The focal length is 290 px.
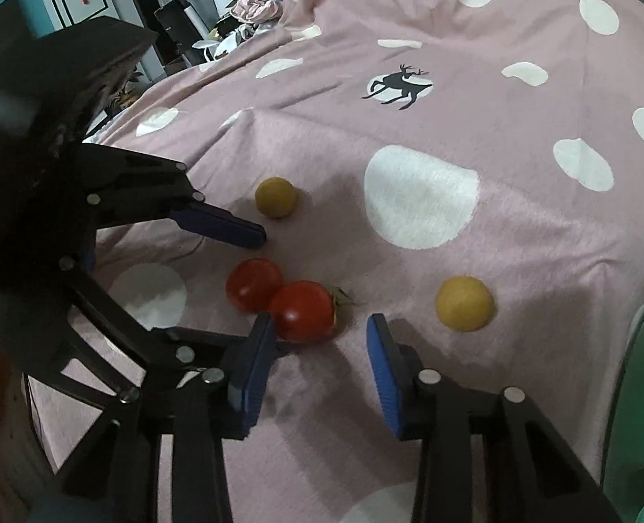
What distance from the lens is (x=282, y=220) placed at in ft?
0.599

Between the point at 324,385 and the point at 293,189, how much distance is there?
0.116 meters

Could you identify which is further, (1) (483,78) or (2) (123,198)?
(1) (483,78)

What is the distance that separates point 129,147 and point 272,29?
0.345 m

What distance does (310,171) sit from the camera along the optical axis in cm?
18.9

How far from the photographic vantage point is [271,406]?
12.2 centimetres

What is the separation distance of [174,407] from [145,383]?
0.073 ft

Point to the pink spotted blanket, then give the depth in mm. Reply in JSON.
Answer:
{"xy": [488, 101], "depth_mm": 218}

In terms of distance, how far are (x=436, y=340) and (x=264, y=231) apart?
0.369ft

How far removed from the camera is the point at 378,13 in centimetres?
35.0

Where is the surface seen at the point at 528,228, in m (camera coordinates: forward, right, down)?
(0.117, 0.104, -0.015)

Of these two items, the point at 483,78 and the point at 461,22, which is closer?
the point at 483,78

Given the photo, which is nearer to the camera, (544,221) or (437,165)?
(544,221)

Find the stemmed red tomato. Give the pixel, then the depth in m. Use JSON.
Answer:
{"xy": [301, 310], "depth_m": 0.122}

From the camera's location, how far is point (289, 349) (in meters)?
0.135

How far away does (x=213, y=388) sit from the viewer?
72 millimetres

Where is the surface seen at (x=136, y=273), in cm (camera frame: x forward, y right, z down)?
(17.7, -13.4, 1.0)

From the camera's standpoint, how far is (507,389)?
2.65 inches

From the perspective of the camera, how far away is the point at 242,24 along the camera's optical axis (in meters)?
0.500
